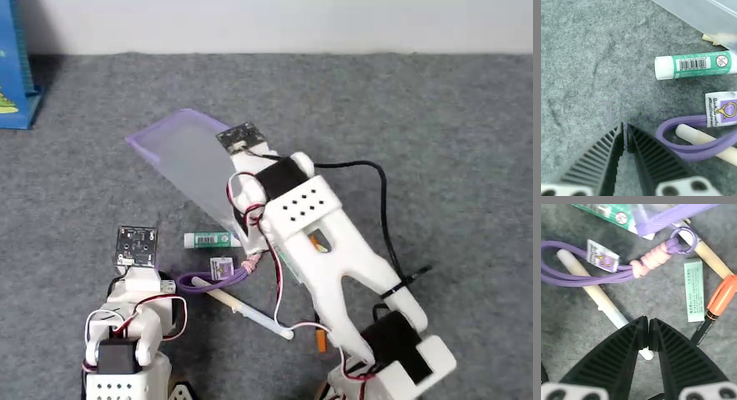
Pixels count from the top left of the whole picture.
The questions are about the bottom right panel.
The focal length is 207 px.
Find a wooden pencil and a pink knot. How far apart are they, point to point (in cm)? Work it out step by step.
Wooden pencil: pixel (711, 261), depth ≈ 18.8 cm
Pink knot: pixel (652, 259), depth ≈ 18.3 cm
Gap across the image ≈ 5.4 cm
Depth gap = 18.8 − 18.3 = 0.5 cm
Distance = √(gap across the image² + depth gap²) = √(5.4² + 0.5²) = 5.4 cm
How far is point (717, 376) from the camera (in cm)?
7.8
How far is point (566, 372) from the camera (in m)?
0.246
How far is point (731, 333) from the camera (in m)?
0.224
